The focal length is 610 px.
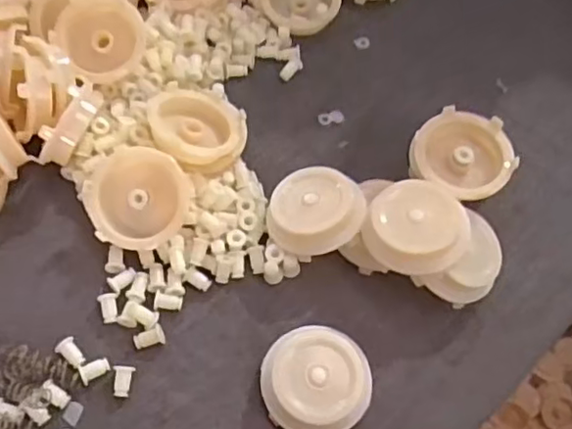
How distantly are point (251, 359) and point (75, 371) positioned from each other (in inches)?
3.73

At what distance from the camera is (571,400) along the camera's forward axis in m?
0.978

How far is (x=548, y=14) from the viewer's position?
471 millimetres

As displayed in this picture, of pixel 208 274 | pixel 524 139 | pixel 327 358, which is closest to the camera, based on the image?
pixel 327 358

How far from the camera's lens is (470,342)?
350 mm

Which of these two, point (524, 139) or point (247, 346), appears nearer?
point (247, 346)

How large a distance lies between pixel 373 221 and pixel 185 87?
0.524 ft

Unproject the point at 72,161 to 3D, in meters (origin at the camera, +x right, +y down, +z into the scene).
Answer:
(-0.133, -0.033, 0.381)

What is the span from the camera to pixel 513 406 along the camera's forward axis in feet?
3.151

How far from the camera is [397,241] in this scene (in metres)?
0.331

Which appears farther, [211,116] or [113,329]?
[211,116]

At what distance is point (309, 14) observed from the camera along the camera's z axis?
45.2cm

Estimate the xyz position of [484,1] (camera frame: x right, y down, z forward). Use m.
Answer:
(0.155, -0.166, 0.479)

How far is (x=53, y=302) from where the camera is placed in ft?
1.171

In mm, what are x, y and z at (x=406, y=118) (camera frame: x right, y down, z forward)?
(82, -66, 416)

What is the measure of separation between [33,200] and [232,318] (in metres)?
0.148

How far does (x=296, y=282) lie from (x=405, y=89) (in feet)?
0.541

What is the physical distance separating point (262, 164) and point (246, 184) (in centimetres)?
2.8

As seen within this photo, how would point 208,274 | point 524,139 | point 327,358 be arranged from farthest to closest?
point 524,139 > point 208,274 > point 327,358

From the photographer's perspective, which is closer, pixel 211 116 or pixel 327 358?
pixel 327 358

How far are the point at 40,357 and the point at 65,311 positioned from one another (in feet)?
0.103

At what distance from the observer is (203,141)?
38.0 centimetres

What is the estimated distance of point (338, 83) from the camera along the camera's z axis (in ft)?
1.417
